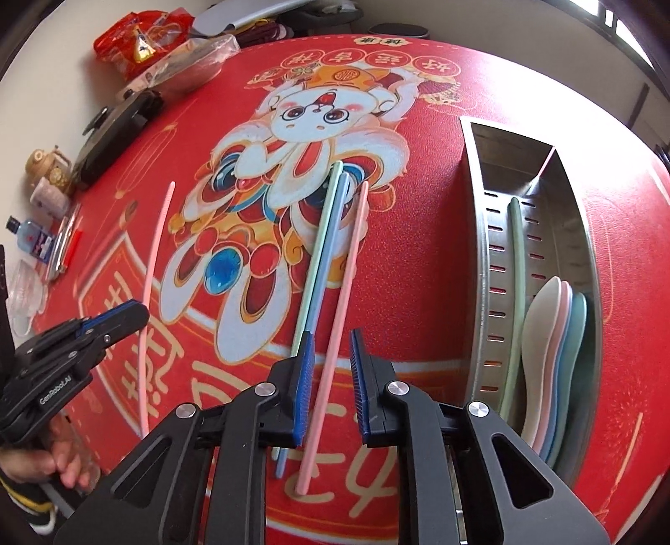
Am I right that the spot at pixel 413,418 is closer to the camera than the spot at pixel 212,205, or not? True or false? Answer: true
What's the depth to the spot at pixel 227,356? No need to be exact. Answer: 0.17 metres
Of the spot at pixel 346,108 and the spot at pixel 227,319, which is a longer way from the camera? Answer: the spot at pixel 346,108
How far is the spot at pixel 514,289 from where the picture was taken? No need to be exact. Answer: 0.14 metres
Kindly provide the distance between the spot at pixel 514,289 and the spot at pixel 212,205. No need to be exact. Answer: 0.26 metres
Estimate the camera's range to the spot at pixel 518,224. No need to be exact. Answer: 0.15 metres
